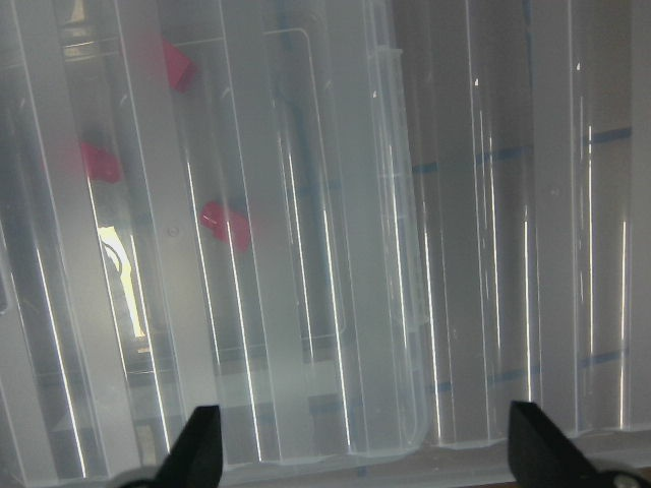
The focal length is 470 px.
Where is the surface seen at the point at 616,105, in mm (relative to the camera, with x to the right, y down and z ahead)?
(288, -137, 473)

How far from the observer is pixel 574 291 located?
505 mm

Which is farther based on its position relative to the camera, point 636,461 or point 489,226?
point 636,461

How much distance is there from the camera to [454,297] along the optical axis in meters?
0.500

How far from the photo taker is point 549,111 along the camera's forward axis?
18.57 inches

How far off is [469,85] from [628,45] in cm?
16.4

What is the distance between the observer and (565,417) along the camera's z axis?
1.738 feet

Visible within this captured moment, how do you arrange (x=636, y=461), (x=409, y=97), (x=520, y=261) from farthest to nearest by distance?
(x=636, y=461), (x=520, y=261), (x=409, y=97)

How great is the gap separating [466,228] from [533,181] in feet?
0.273

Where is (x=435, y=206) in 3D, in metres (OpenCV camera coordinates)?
(0.107, -0.035, 0.483)

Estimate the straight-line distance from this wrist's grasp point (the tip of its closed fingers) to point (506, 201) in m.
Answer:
0.381

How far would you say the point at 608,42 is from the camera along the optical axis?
0.462m

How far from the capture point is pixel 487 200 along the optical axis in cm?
48.5

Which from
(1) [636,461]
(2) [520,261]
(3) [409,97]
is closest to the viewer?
(3) [409,97]

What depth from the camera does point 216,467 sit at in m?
0.140

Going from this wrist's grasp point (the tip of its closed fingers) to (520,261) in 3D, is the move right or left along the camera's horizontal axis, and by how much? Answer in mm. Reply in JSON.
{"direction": "right", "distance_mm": 188}

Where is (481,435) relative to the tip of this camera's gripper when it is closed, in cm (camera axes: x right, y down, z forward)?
(15.8, 15.9, 36.8)

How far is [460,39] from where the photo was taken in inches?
17.98

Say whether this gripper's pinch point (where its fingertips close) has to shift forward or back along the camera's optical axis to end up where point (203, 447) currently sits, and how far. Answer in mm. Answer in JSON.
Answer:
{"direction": "back", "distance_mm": 34}

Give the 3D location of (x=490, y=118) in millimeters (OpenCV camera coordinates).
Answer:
(159, -123, 471)

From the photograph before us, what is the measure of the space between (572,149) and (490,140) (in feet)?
0.281

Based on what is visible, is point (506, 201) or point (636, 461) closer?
point (506, 201)

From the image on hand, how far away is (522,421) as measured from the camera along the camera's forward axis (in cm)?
13.5

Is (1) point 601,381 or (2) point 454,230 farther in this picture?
(1) point 601,381

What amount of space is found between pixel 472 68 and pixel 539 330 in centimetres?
28.6

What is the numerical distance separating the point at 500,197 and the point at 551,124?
0.088 meters

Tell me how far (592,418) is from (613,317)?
0.120 m
